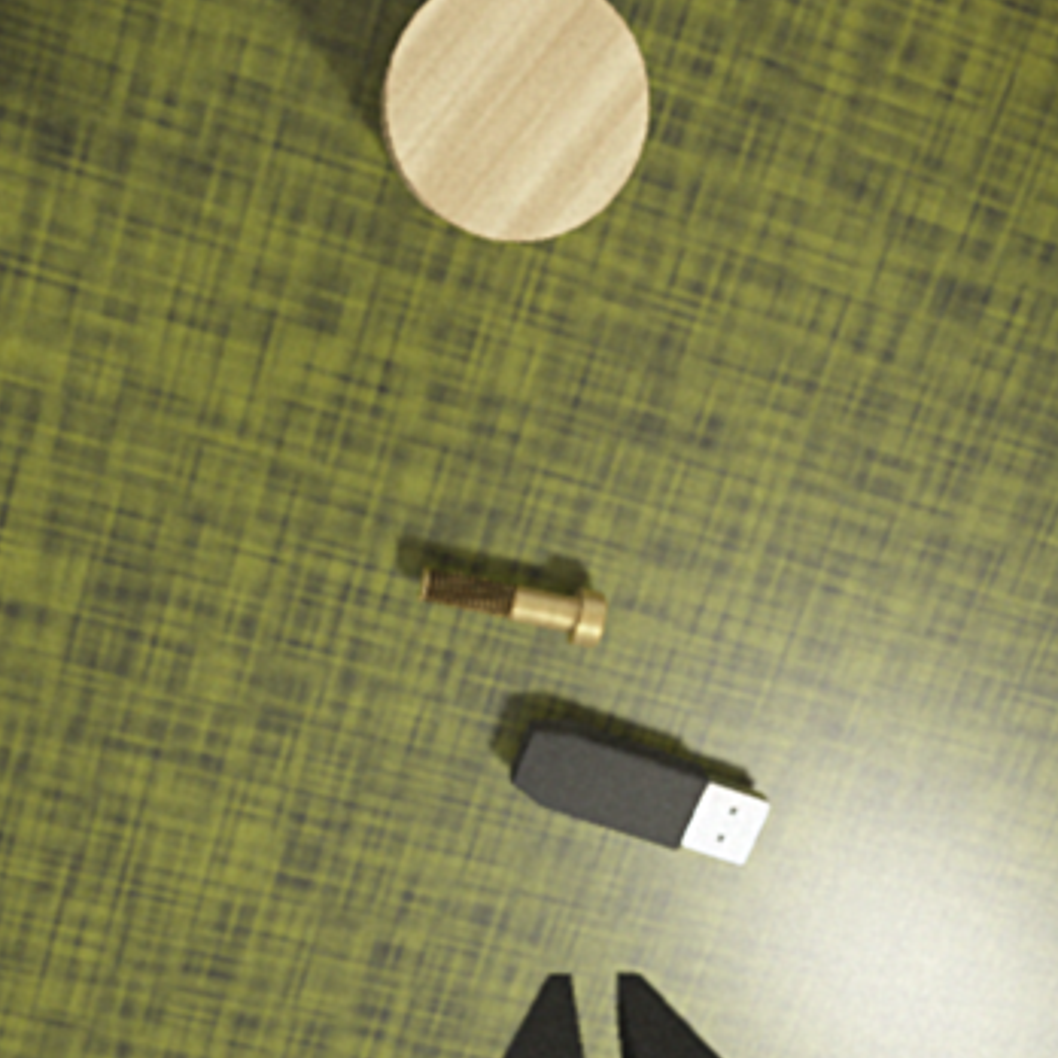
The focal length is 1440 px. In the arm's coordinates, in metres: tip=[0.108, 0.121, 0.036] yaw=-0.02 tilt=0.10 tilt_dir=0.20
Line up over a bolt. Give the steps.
Bolt: at (521, 603)
Spot straight below the gripper: (487, 644)
Offset right in the picture ≈ 0.005 m
Offset up in the picture ≈ 0.009 m
Picture right, in the arm's axes = (cos(yaw), sin(yaw)) = (cos(-0.02), sin(-0.02)) = (1.000, -0.020)
Picture up, in the arm's axes = (-sin(yaw), cos(yaw)) = (0.020, 1.000)
Move = offset right × picture right + offset up × picture up = 0.005 × (1.000, -0.020) + 0.009 × (0.020, 1.000) = (0.005, 0.009) m
Target = tip + move = (0.108, 0.121) + (0.005, 0.009) = (0.113, 0.130) m
Length of the move = √(0.005² + 0.009²) = 0.010 m
Lined up before the move (within 0.02 m)? 0.010 < 0.02, so yes
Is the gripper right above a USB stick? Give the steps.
USB stick: at (636, 788)
Spot straight below the gripper: (487, 644)
Offset right in the picture ≈ 0.024 m
Offset up in the picture ≈ -0.024 m
Picture right, in the arm's axes = (cos(yaw), sin(yaw)) = (cos(-0.02), sin(-0.02)) = (1.000, -0.020)
Picture up, in the arm's axes = (-sin(yaw), cos(yaw)) = (0.020, 1.000)
Move = offset right × picture right + offset up × picture up = 0.024 × (1.000, -0.020) + (-0.024) × (0.020, 1.000) = (0.024, -0.024) m
Target = tip + move = (0.108, 0.121) + (0.024, -0.024) = (0.132, 0.097) m
Length of the move = √(0.024² + (-0.024)²) = 0.034 m
Lined up (within 0.02 m)? 0.034 ≥ 0.02, so no
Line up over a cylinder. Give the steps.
Cylinder: at (515, 104)
Spot straight below the gripper: (487, 644)
Offset right in the picture ≈ 0.001 m
Offset up in the picture ≈ 0.083 m
Picture right, in the arm's axes = (cos(yaw), sin(yaw)) = (cos(-0.02), sin(-0.02)) = (1.000, -0.020)
Picture up, in the arm's axes = (-sin(yaw), cos(yaw)) = (0.020, 1.000)
Move = offset right × picture right + offset up × picture up = 0.001 × (1.000, -0.020) + 0.083 × (0.020, 1.000) = (0.003, 0.083) m
Target = tip + move = (0.108, 0.121) + (0.003, 0.083) = (0.111, 0.204) m
Length of the move = √(0.003² + 0.083²) = 0.083 m
Lined up before the move (within 0.02 m)? 0.083 ≥ 0.02, so no
